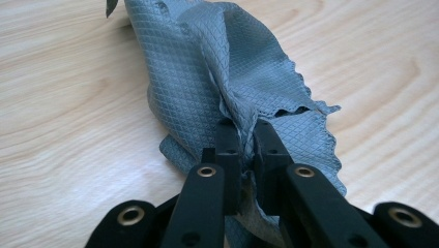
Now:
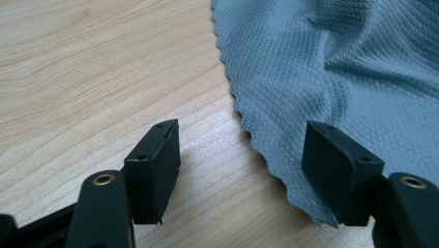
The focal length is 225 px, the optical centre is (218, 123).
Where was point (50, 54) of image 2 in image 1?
[69, 141]
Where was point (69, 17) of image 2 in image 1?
[86, 88]
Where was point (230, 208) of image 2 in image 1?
out of view
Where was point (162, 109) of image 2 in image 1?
hidden
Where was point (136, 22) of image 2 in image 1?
hidden
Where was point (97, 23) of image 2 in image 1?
[118, 97]
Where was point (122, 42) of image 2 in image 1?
[149, 126]
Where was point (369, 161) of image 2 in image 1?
on the gripper
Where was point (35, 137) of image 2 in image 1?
out of view
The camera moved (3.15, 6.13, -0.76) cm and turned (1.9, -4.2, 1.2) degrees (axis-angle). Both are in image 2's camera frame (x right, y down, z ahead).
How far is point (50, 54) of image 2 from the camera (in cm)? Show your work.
Match in image 1: (69, 141)
Lens distortion: small
Corrected for the turn = (69, 141) rotated by (-1.9, 4.2, -1.2) degrees = (92, 150)
Shift in y = 150 - 54 = 96 px
Pixels from centre = 150 - 123 = 27 px
Depth = (focal length × move down - pixels from centre × move ahead) / shift = (225 × 6.13 - 27 × (-0.76)) / 96 = (1379.25 - (-20.52)) / 96 = 1399.77 / 96 = 14.6 cm
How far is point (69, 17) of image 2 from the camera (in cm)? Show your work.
Match in image 1: (86, 88)
Lens distortion: small
Corrected for the turn = (86, 88) rotated by (-1.9, 4.2, -1.2) degrees = (107, 99)
Shift in y = 99 - 17 = 82 px
Pixels from centre = 99 - 123 = -24 px
Depth = (focal length × move down - pixels from centre × move ahead) / shift = (225 × 6.13 - (-24) × (-0.76)) / 82 = (1379.25 - 18.24) / 82 = 1361.01 / 82 = 16.6 cm
